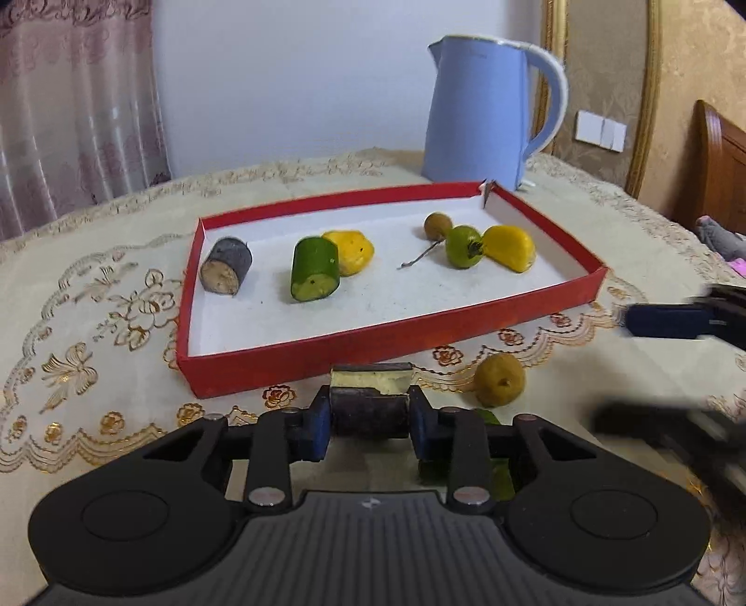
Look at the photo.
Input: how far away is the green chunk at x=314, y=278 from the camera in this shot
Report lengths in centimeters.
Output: 22.6cm
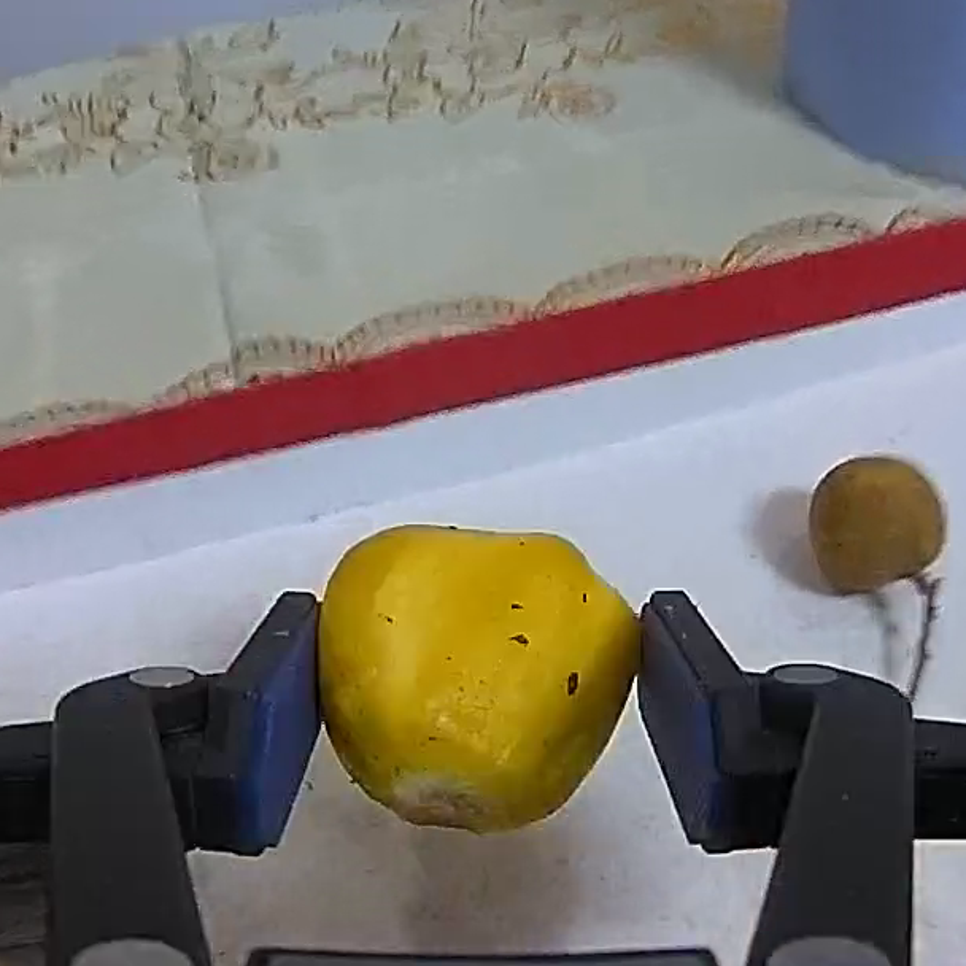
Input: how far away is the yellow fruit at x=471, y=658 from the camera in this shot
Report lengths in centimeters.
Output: 12.6cm
